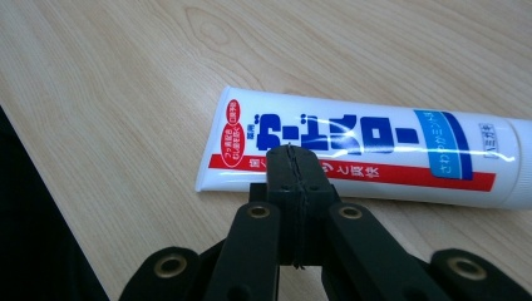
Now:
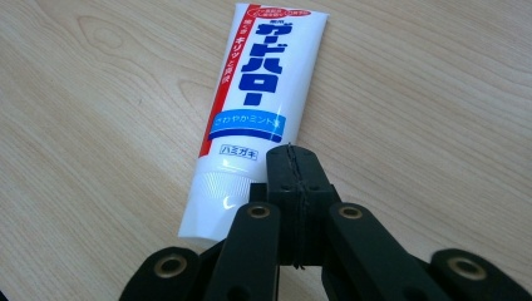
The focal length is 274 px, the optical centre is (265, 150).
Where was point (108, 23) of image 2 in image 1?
[215, 17]
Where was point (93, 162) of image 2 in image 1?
[192, 162]
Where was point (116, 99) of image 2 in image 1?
[218, 99]
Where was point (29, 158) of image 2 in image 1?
[130, 147]
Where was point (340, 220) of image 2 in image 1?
on the gripper
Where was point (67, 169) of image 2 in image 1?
[165, 165]
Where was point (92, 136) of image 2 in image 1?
[192, 134]
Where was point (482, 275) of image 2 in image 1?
on the gripper
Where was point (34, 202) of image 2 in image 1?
[132, 193]
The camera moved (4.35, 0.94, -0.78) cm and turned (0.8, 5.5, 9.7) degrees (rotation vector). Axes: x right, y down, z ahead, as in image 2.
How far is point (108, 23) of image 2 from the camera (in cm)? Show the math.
Same point in image 1: (215, 17)
Lens distortion: small
With the camera's turn undone = (215, 17) rotated by (-0.8, -5.5, -9.7) degrees = (166, 31)
Disparity in x = 166 - 108 = 58 px
Pixels from centre = 166 - 265 = -99 px
Depth = (focal length * move right - pixels from centre * move ahead) / disparity = (274 * 4.35 - (-99) * (-0.78)) / 58 = (1191.9 - 77.22) / 58 = 1114.68 / 58 = 19.2 cm
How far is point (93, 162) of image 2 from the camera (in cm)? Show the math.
Same point in image 1: (192, 162)
Lens distortion: small
With the camera's turn undone = (192, 162) rotated by (-0.8, -5.5, -9.7) degrees = (167, 181)
Disparity in x = 167 - 93 = 74 px
Pixels from centre = 167 - 265 = -98 px
Depth = (focal length * move right - pixels from centre * move ahead) / disparity = (274 * 4.35 - (-98) * (-0.78)) / 74 = (1191.9 - 76.44) / 74 = 1115.46 / 74 = 15.1 cm
